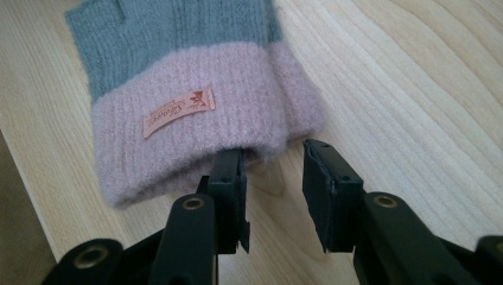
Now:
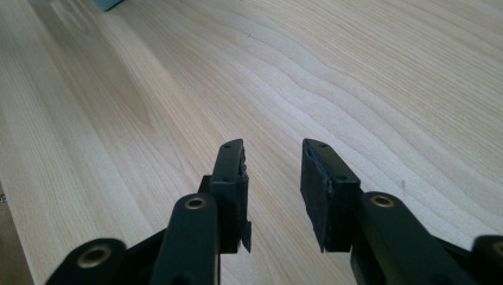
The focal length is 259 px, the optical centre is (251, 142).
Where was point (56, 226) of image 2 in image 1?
[51, 139]
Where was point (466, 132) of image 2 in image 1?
out of view
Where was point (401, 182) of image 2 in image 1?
[500, 140]
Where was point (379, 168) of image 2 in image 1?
[474, 118]
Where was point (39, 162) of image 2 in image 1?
[23, 54]
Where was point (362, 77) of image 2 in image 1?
out of view
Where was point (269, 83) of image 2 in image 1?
out of view
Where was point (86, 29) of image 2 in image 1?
out of view
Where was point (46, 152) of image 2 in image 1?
[32, 43]
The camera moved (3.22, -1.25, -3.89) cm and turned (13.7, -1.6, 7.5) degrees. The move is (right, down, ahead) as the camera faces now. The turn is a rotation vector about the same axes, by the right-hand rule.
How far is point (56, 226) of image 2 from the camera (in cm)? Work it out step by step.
Same point in image 1: (51, 139)
Lens distortion: small
With the camera's turn undone = (51, 139) rotated by (-13.7, 1.6, -7.5) degrees = (60, 228)
Parallax in x = 60 - 56 = 4 px, too small to triangulate
Depth by eye ~ 18.3 cm
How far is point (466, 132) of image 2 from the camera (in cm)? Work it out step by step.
Same point in image 1: out of view, so can't triangulate
Depth by eye ~ 16.2 cm
